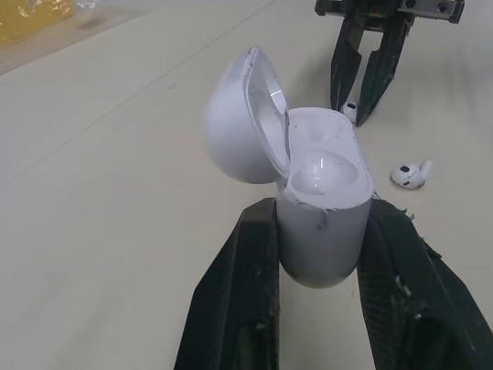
**Which of the earbud at pixel (407, 176) or the lid could a straight wire from the camera reach using the shorter length?**
the lid

**Rotate this picture by 180°. Which side is the earbud at pixel (407, 176) on relative to the lid, left or right?**
left

**Considering only the earbud at pixel (407, 176) and the lid, is the earbud at pixel (407, 176) in the background or the foreground?**
the background

**If the image is revealed gradually from the bottom up, which of the lid or the earbud at pixel (407, 176) appears last?**
the lid

**If the lid started tipping sideways toward the earbud at pixel (407, 176), which side of the lid, left or right as the camera sees it, would need a brace?**
right

